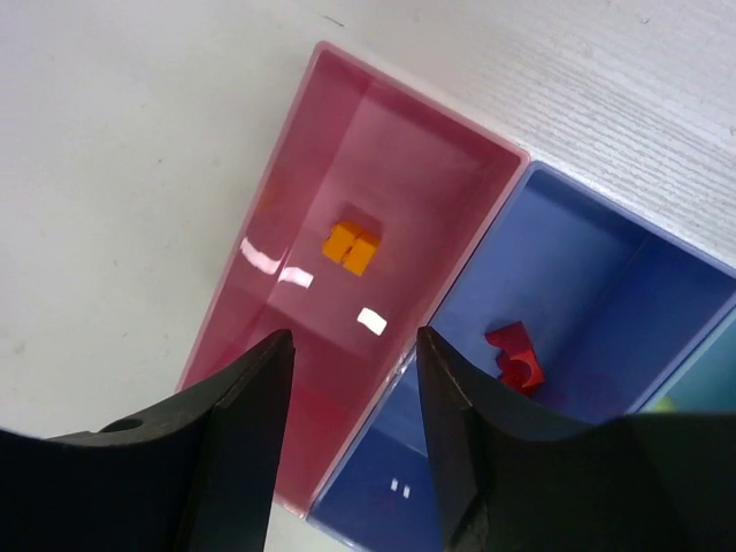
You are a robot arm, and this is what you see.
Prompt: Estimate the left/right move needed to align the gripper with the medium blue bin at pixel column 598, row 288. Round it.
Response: right by 11 centimeters

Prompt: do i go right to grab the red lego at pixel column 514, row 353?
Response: yes

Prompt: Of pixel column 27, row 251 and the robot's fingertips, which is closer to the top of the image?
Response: pixel column 27, row 251

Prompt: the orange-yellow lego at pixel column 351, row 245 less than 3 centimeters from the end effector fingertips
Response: no

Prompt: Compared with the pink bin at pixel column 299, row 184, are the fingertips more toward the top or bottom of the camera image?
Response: bottom

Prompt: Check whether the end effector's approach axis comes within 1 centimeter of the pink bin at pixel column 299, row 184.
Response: no

